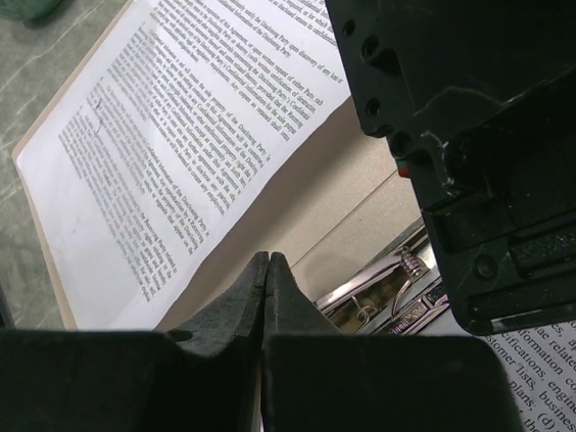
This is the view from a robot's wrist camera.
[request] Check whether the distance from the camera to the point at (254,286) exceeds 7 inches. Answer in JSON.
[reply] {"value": false}
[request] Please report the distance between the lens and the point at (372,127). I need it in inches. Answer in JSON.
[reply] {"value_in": 3.2}
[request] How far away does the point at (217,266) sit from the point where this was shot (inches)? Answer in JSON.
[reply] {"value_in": 7.3}
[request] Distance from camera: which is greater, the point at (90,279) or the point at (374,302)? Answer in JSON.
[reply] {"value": "point at (90,279)"}
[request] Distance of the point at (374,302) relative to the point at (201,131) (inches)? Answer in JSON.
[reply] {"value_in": 5.1}
